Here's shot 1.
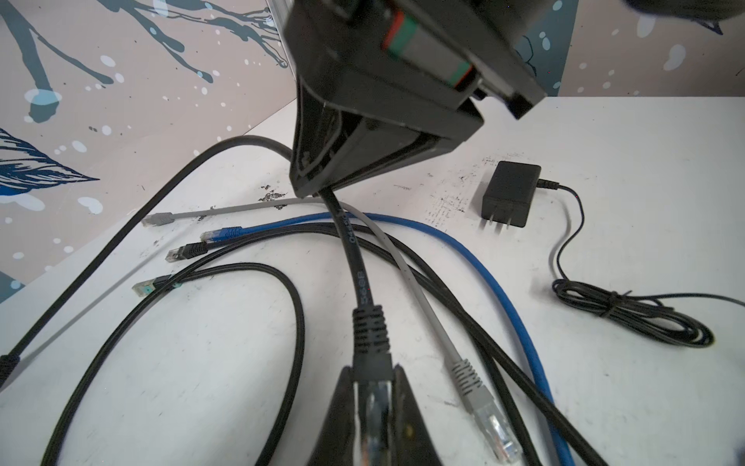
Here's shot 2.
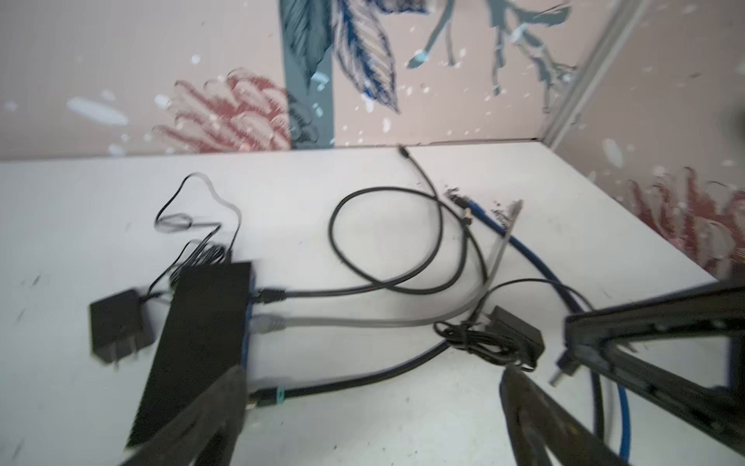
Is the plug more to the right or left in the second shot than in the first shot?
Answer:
Left
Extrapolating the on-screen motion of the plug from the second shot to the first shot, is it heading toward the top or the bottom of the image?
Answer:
The top
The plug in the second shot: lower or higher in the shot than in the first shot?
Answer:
Lower
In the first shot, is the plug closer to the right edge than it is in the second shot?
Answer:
Yes
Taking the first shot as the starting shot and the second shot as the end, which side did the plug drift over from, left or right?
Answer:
Right
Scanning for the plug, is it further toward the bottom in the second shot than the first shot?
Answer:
Yes
